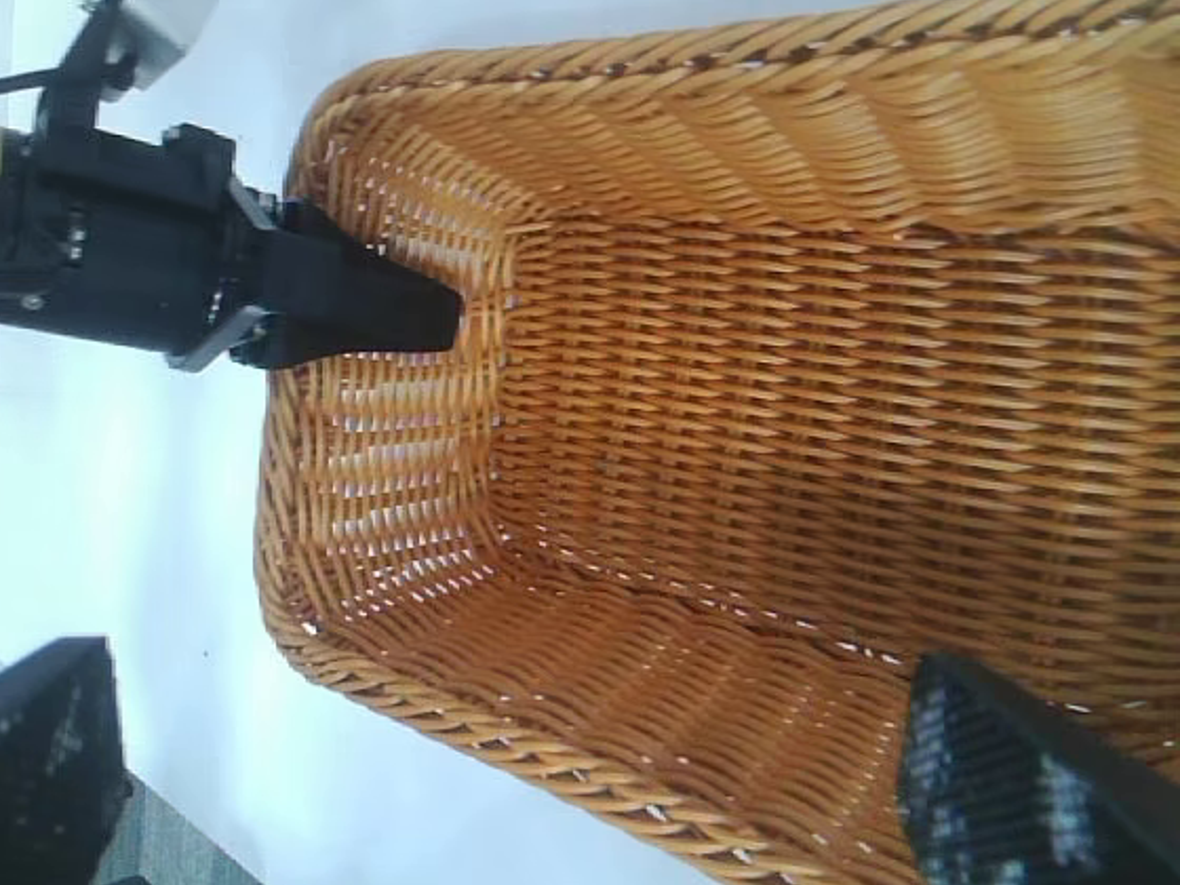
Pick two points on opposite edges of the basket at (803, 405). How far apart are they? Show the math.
Physical span ≈ 18.9 cm
Edge pixels: (718, 30), (718, 877)
Span in the image = 877 - 30 = 847 px
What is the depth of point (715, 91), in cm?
24.3
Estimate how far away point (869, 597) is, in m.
0.298
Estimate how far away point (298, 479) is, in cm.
34.6
